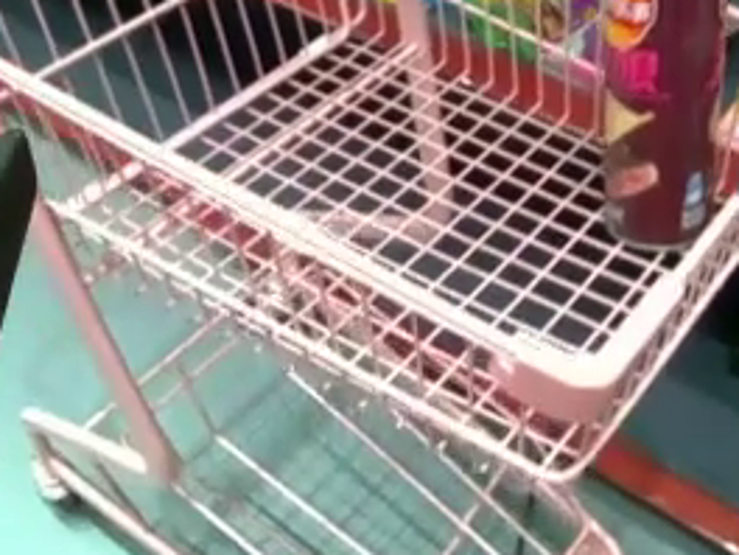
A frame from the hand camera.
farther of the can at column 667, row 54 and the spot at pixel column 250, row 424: the spot at pixel column 250, row 424
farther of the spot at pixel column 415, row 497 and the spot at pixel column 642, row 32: the spot at pixel column 415, row 497
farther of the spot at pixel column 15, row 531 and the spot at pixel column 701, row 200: the spot at pixel column 15, row 531
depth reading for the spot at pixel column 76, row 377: 118 cm
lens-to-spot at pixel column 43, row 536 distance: 105 cm
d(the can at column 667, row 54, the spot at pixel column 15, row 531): 91 cm
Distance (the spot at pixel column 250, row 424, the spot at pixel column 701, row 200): 72 cm
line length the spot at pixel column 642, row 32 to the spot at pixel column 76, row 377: 92 cm
